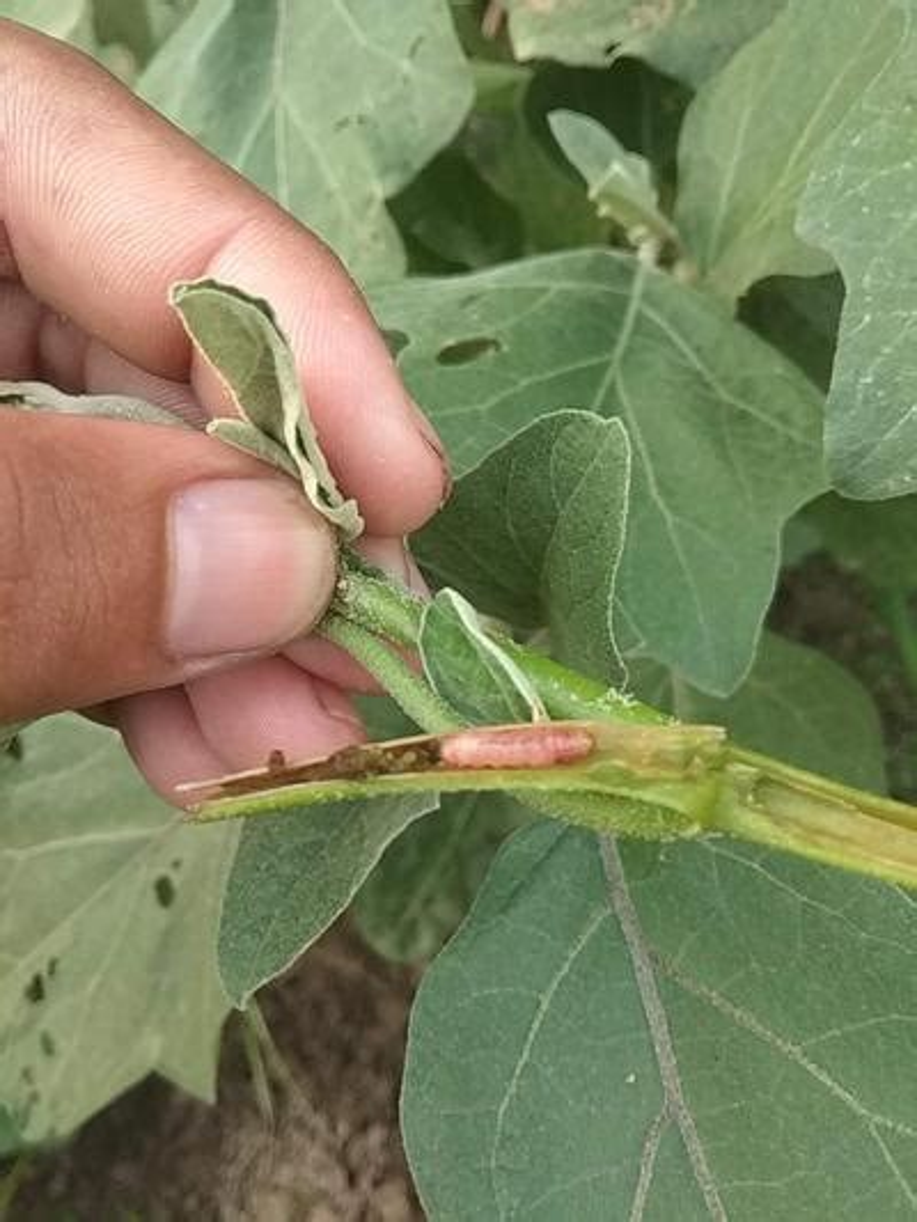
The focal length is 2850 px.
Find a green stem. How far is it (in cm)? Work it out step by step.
Position in the image: (390, 675)
Endpoints: (326, 615), (457, 727)
Size in pixels = √((457 − 326)² + (727 − 615)²) = 172 px
Real size ≈ 1.5 cm
Distance = focal length × real size / size in pixels = 2850 × 1.5 / 172 = 24.9 cm
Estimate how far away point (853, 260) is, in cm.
27.9
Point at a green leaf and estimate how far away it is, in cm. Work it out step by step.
Position in the image: (668, 413)
Endpoints: (466, 276), (773, 565)
Size in pixels = √((773 − 466)² + (565 − 276)²) = 422 px
Real size ≈ 4.9 cm
Distance = focal length × real size / size in pixels = 2850 × 4.9 / 422 = 33.1 cm
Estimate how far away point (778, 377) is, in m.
0.329
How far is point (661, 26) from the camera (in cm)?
34.6
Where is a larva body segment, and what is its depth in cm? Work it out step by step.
Position in the image: (516, 746)
Endpoints: (441, 750), (594, 743)
Size in pixels = √((594 − 441)² + (750 − 743)²) = 153 px
Real size ≈ 1.2 cm
Distance = focal length × real size / size in pixels = 2850 × 1.2 / 153 = 22.4 cm
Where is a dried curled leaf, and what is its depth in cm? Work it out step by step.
Position in the image: (262, 390)
Endpoints: (198, 280), (347, 537)
Size in pixels = √((347 − 198)² + (537 − 280)²) = 297 px
Real size ≈ 2.5 cm
Distance = focal length × real size / size in pixels = 2850 × 2.5 / 297 = 24.0 cm
